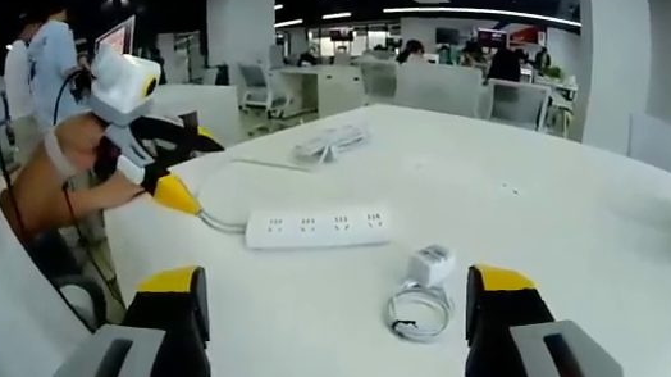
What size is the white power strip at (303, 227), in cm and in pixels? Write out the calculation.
Actual size ≈ 19.5 cm
Edge pixels: (245, 230), (390, 224)
Apparent size = √((390 - 245)² + (230 - 224)²) = 145 px
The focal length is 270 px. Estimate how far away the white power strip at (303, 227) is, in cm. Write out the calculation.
Distance = focal length × actual size / apparent size = 270 × 19.5 / 145 = 36.3 cm
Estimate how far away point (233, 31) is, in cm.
398.3
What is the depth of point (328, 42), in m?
5.092
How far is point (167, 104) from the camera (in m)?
1.753
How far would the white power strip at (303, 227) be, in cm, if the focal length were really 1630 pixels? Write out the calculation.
Distance = focal length × actual size / apparent size = 1630 × 19.5 / 145 = 219.2 cm
